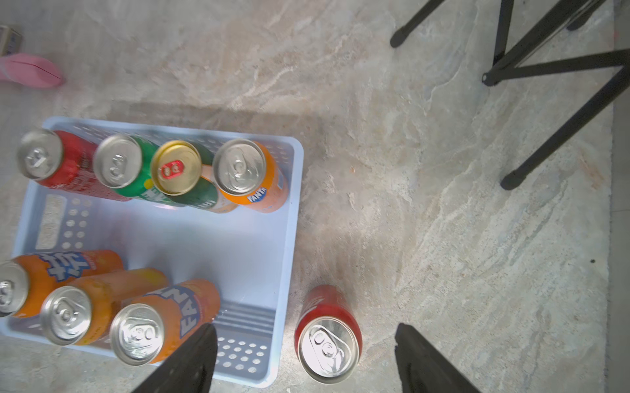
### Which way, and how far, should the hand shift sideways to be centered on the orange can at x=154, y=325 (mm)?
147mm to the left

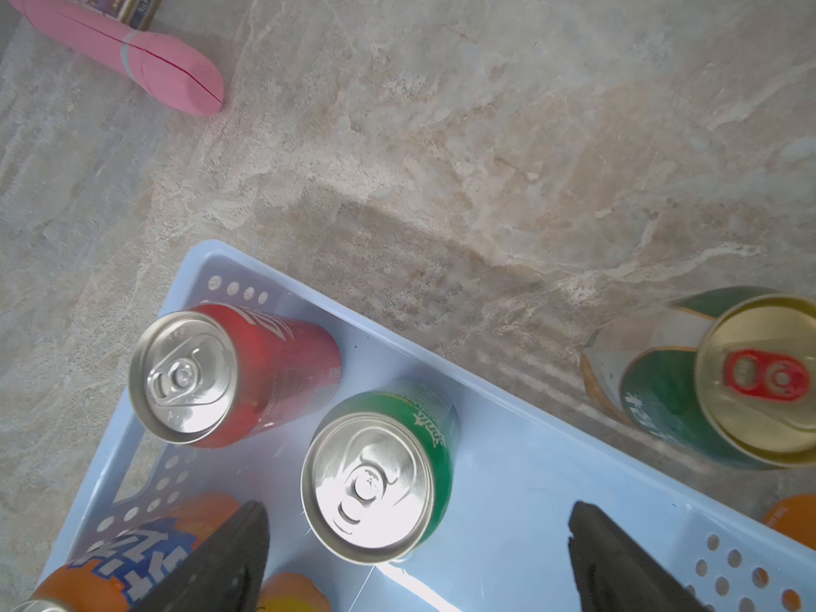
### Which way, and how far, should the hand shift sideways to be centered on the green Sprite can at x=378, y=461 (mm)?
16mm to the left

